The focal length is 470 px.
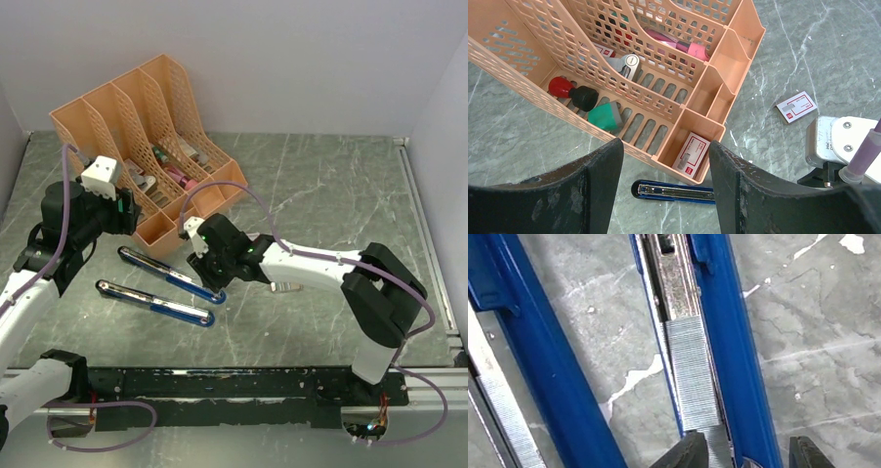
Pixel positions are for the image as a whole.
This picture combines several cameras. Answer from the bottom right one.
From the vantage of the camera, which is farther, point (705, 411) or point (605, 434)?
point (605, 434)

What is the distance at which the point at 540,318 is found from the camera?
0.19 metres

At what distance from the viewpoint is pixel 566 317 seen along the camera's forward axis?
0.640 feet

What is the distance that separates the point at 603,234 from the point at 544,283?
0.100ft

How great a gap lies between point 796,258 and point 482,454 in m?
0.15

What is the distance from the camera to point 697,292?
0.504 ft

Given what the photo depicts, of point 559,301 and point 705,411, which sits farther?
point 559,301

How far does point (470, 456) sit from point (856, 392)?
16.4 cm

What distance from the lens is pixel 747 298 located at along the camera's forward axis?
0.18 metres

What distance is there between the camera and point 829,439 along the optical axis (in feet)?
0.58

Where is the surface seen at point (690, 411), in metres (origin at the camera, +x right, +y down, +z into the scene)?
(0.006, 0.020, 0.159)

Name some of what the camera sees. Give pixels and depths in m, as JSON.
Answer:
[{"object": "staples", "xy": [692, 373], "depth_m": 0.157}]

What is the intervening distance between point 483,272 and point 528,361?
35 mm

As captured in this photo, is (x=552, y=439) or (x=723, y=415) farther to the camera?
(x=552, y=439)

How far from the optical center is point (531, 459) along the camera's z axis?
17.7cm

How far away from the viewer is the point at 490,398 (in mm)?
178

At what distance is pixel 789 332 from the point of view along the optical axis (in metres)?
0.17

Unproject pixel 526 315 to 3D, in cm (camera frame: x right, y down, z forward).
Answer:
(-5.4, -1.3, 18.9)
